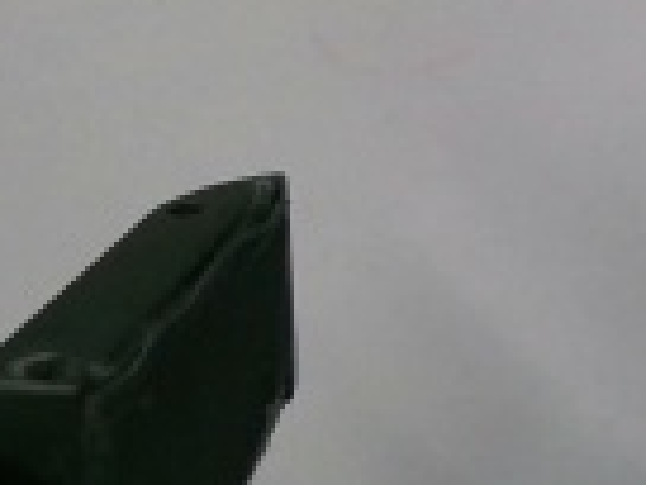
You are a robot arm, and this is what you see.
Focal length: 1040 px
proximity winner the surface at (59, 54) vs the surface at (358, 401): surface at (358, 401)
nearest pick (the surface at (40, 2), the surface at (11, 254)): surface at (11, 254)
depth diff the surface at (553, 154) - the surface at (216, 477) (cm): 8.3
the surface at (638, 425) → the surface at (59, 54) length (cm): 13.8
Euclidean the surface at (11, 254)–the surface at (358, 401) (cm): 6.9
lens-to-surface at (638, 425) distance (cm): 13.2
